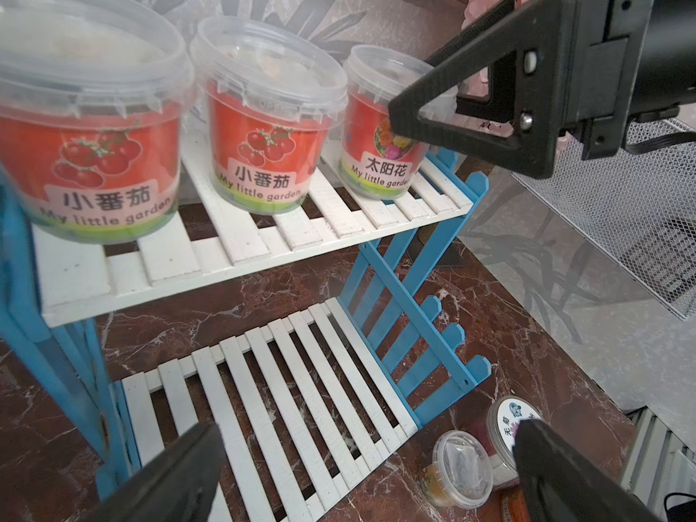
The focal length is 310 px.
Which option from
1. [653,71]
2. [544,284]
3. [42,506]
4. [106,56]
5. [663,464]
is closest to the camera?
[106,56]

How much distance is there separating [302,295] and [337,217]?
12.51 inches

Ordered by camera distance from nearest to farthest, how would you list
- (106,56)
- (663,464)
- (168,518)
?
(168,518)
(106,56)
(663,464)

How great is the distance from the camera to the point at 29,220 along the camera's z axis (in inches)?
5.02

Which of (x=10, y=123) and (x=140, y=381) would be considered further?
(x=140, y=381)

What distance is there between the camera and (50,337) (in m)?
0.120

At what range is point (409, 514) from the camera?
0.341 meters

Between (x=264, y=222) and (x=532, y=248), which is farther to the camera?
(x=532, y=248)

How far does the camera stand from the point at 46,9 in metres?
0.106

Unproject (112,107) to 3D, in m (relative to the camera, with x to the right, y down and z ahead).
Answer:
(-0.067, -0.041, 0.092)

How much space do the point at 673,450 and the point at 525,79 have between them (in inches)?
29.72

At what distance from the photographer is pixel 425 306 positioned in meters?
0.340

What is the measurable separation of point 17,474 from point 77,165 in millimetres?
335

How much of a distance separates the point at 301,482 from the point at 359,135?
0.334 m

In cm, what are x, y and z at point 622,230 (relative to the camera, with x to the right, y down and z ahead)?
(45.9, -4.7, 48.0)

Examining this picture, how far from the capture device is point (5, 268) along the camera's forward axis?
112 mm

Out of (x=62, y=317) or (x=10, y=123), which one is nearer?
(x=10, y=123)

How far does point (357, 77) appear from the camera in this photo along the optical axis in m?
0.164

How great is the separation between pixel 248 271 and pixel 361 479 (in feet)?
0.958

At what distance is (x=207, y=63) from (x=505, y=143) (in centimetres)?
13.3

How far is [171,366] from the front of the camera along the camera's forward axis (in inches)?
13.93

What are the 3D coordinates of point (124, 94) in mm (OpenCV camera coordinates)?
(-64, -45, 93)

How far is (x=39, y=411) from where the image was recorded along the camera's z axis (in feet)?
1.029
